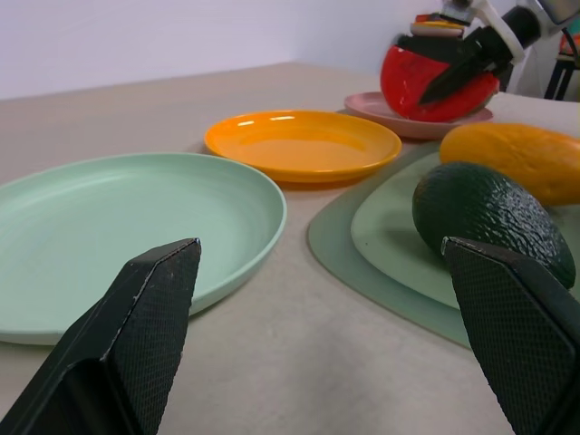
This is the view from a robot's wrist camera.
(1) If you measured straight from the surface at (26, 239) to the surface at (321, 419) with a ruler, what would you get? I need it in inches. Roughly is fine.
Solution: They're about 8in apart.
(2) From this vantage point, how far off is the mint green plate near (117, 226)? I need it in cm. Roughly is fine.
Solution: Somewhere near 22cm.
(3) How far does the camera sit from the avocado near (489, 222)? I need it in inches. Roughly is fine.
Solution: Close to 6in.
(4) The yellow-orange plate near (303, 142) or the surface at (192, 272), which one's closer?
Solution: It's the surface at (192, 272).
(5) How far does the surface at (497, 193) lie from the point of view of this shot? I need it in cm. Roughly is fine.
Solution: The surface at (497, 193) sits about 17cm away.
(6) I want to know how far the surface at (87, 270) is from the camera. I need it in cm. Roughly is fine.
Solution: Around 19cm.
